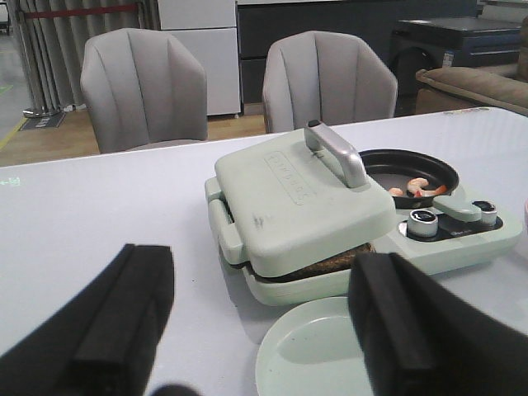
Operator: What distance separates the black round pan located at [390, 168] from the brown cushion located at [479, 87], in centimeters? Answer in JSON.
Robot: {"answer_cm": 125.2}
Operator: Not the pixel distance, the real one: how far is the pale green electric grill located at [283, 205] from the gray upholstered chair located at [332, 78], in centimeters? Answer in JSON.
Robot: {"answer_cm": 110.8}
